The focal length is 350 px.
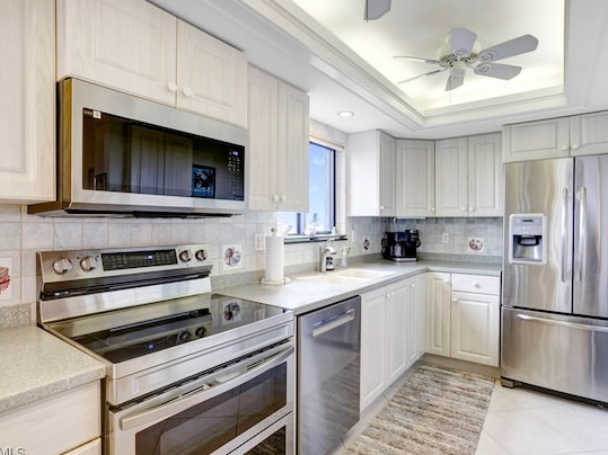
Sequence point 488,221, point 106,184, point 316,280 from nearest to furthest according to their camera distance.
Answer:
point 106,184
point 316,280
point 488,221

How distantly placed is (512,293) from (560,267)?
1.29 feet

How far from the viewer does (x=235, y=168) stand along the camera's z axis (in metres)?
1.69

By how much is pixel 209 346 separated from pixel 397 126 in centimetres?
257

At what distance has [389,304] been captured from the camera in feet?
8.39

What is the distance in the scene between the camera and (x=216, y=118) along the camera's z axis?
63.5 inches

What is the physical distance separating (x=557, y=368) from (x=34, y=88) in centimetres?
351

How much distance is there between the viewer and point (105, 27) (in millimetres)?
1239

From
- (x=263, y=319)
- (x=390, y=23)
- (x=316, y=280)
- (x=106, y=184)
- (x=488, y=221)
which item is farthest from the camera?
(x=488, y=221)

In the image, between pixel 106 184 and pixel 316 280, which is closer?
pixel 106 184

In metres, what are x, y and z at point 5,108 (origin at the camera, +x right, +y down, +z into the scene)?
(-0.91, -0.36, 1.07)

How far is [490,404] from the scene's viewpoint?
100.0 inches

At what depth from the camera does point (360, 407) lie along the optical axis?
217 cm

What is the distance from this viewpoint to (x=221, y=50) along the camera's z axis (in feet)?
5.37

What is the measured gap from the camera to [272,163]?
80.5 inches

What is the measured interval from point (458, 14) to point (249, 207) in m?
1.57

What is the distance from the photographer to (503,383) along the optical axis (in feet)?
9.32

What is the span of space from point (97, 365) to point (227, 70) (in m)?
1.34

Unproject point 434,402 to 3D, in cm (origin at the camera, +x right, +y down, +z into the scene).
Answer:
(96, 128, 255)

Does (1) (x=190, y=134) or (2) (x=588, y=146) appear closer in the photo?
(1) (x=190, y=134)

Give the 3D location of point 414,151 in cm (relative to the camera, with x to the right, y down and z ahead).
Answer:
(114, -79, 360)

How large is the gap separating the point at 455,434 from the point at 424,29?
2491 mm
